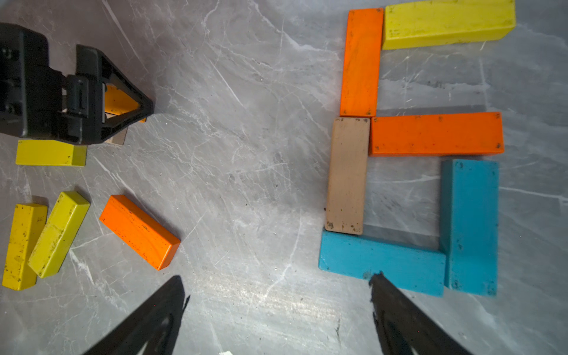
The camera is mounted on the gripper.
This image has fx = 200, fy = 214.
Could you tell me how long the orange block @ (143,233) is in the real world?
3.6 inches

